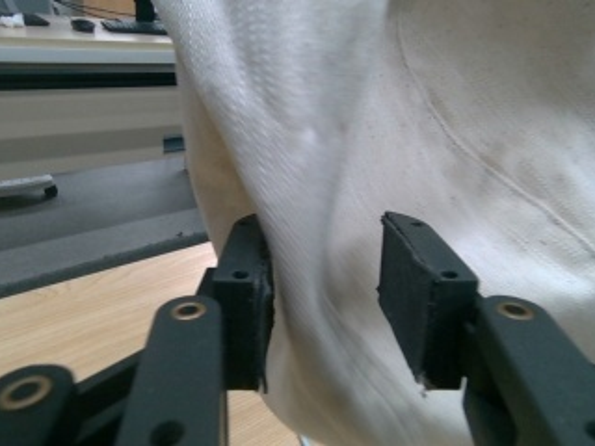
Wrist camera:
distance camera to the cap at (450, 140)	17.0 centimetres
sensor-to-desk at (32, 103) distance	119.8 centimetres
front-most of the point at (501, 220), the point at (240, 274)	The point at (240, 274)
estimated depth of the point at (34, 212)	166.2 centimetres
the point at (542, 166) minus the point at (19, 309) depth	-25.7 centimetres
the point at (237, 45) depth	10.1 centimetres
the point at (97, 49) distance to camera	114.5 centimetres
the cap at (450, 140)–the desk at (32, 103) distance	138.7 centimetres
